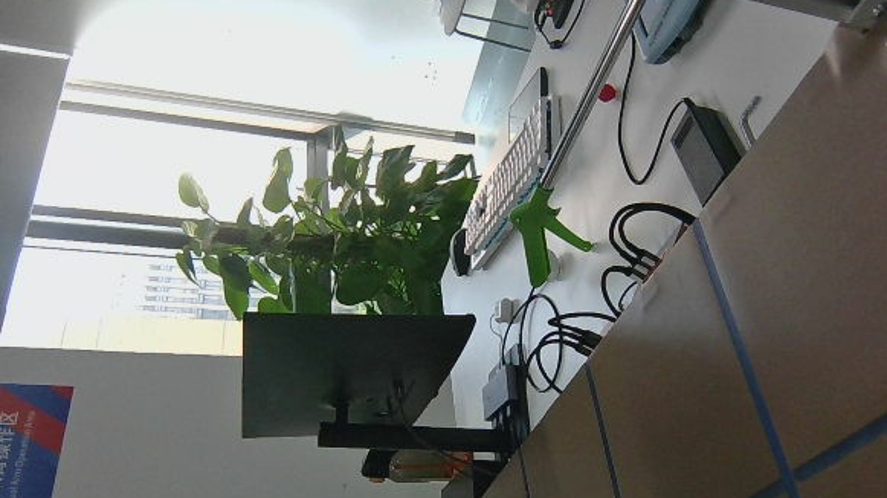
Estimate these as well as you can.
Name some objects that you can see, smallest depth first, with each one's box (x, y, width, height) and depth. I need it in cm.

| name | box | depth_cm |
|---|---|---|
| black power adapter | [672, 101, 68, 104] | 68.5 |
| black computer monitor | [241, 313, 234, 125] | 106.1 |
| white keyboard | [463, 98, 90, 171] | 120.0 |
| plastic bottle | [389, 449, 84, 34] | 139.5 |

